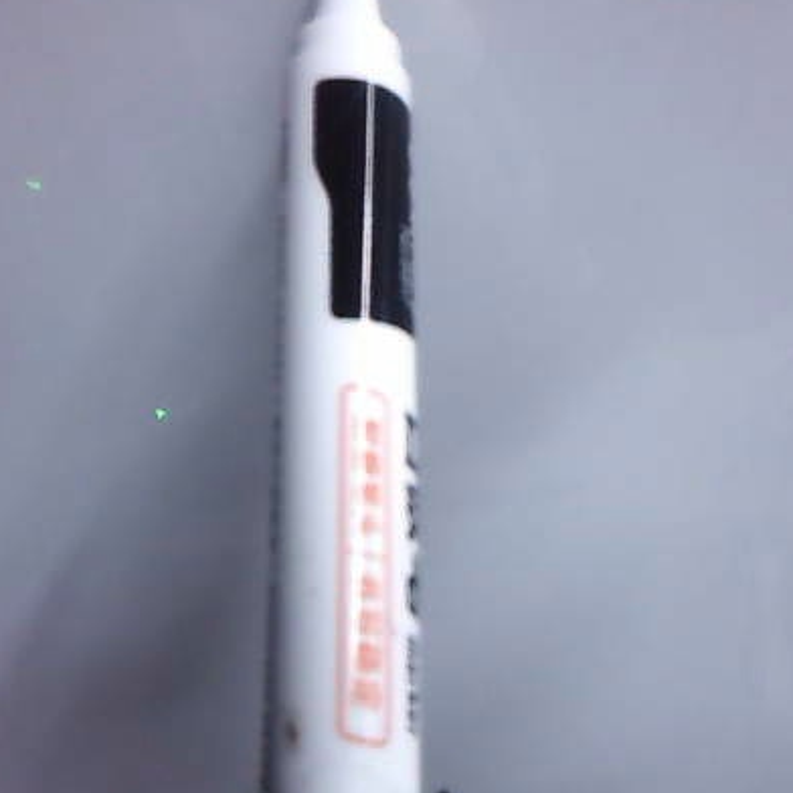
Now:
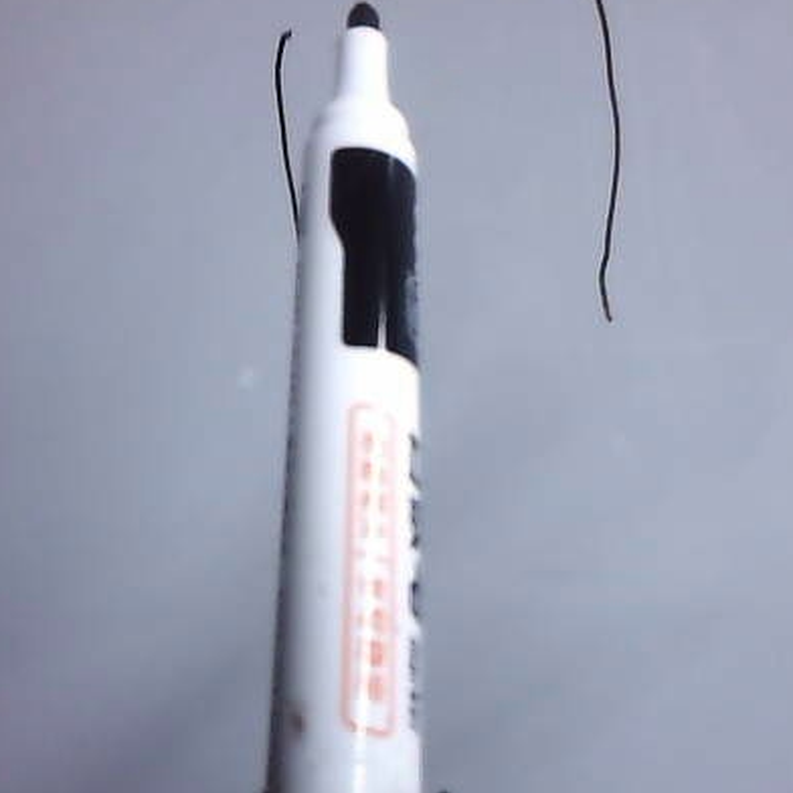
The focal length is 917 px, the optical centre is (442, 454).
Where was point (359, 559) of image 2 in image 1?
moved
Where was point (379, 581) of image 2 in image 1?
moved
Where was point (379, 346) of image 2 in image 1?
moved
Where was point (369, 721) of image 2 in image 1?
moved
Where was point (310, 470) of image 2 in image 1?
moved
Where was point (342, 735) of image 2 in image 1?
moved
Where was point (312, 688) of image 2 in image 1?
moved
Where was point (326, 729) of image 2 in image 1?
moved
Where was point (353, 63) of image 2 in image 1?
moved
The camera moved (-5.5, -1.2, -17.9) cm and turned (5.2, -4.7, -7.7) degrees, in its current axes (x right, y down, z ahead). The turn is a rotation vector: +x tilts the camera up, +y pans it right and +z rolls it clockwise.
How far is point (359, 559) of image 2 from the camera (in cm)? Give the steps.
Same point in image 1: it moved, so can't triangulate
Depth ~ 8.2 cm
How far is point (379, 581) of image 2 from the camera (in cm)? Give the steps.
Same point in image 1: it moved, so can't triangulate
Depth ~ 8.2 cm
